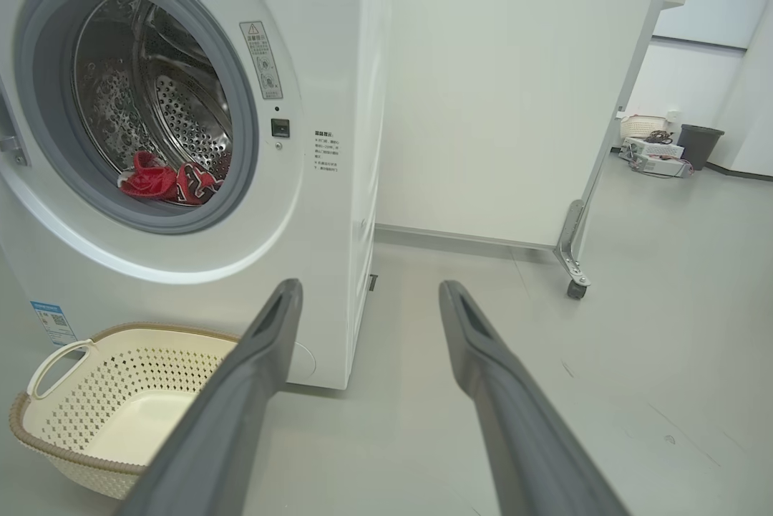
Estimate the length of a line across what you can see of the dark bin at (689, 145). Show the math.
Real size ≈ 21.7 cm
Edges: (677, 142), (711, 151)
Apparent size = √((711 − 677)² + (151 − 142)²) = 35 px
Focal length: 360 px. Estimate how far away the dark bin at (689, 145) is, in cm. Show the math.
Distance from the camera = focal length × real size ÷ apparent size = 360 × 21.7 ÷ 35 = 223.2 cm
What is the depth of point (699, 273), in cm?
111.0
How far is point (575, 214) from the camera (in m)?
0.985
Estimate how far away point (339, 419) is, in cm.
58.6
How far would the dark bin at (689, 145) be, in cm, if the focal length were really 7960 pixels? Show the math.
Distance from the camera = focal length × real size ÷ apparent size = 7960 × 21.7 ÷ 35 = 4935.2 cm
